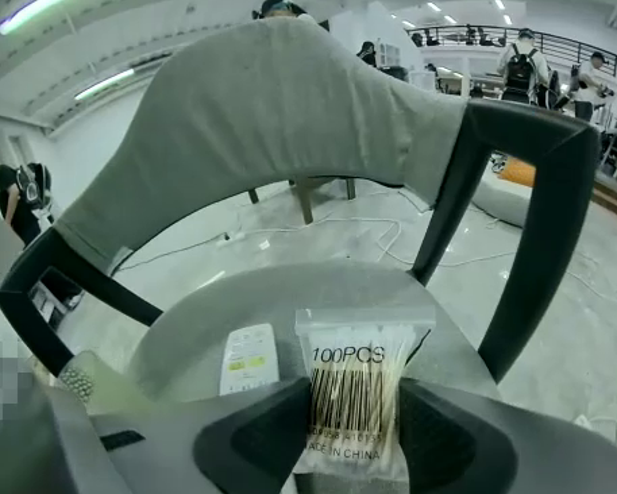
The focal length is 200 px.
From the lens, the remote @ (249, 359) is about 165 mm away.
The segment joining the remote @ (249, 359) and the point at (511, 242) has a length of 1319 mm.
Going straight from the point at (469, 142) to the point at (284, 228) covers 1241 mm.
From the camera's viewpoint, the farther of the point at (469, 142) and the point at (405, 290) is the point at (405, 290).
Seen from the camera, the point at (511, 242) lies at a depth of 790 mm.
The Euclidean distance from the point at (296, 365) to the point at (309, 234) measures 1059 mm.
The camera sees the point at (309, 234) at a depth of 1215 mm.
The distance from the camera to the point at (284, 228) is 1338 mm.
